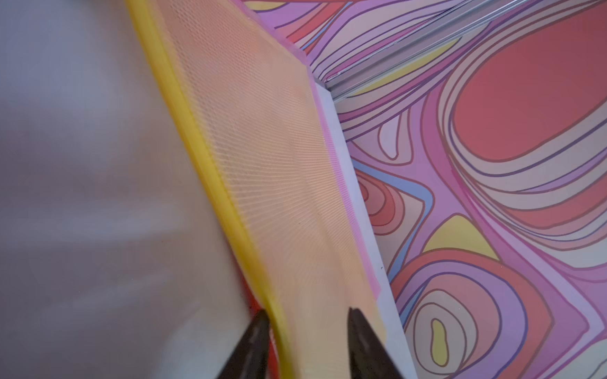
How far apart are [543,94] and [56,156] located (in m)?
0.537

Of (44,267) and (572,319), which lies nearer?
(44,267)

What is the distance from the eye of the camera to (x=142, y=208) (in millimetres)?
96

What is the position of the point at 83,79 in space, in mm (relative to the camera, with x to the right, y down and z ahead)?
(-85, -40, 90)

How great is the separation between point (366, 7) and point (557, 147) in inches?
13.66

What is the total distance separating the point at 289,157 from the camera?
0.210 m

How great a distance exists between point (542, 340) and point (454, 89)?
42.2 cm

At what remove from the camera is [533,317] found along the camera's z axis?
38.1 centimetres

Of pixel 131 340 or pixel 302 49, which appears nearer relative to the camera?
pixel 131 340

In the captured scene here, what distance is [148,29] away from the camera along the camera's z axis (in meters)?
0.113

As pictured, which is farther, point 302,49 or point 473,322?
point 473,322

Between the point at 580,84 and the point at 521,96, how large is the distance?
0.065 meters

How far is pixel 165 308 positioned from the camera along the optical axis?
0.093 metres

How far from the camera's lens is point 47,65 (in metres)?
0.082

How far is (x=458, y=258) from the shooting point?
0.422 meters

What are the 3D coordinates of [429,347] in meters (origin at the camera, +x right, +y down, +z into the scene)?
(0.253, 0.296, 0.459)

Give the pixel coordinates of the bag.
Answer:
[261, 148]

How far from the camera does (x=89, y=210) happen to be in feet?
0.268
